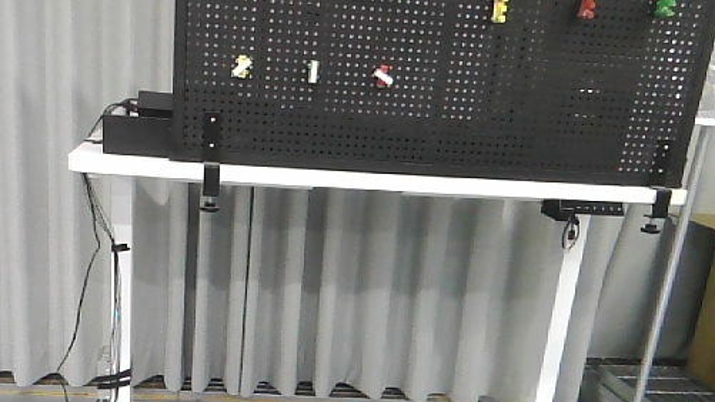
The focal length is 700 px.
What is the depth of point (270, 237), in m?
2.041
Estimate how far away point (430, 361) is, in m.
2.186
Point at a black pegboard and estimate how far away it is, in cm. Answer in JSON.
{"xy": [547, 94], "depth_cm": 131.8}
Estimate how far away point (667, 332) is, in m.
2.373
